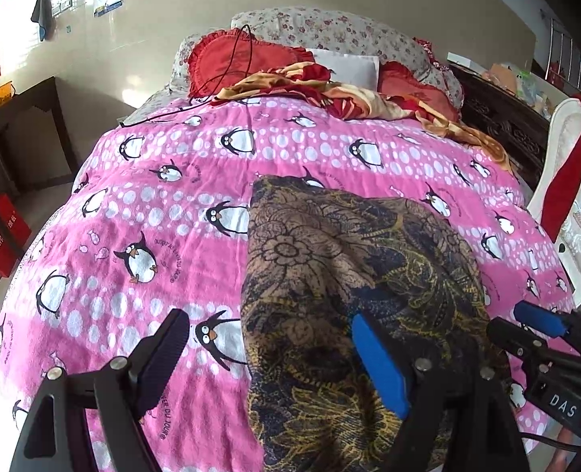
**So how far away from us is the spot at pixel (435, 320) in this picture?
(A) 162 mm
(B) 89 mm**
(A)

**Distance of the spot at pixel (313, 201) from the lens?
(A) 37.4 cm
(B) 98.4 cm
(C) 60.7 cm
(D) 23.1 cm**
(D)

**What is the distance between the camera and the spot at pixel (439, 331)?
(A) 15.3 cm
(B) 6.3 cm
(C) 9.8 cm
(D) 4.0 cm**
(A)

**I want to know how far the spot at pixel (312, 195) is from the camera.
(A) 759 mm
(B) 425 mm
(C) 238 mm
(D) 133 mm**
(C)

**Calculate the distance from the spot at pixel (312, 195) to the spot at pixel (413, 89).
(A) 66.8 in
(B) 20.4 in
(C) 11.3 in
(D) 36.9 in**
(D)

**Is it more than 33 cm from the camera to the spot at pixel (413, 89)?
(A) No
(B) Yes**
(B)

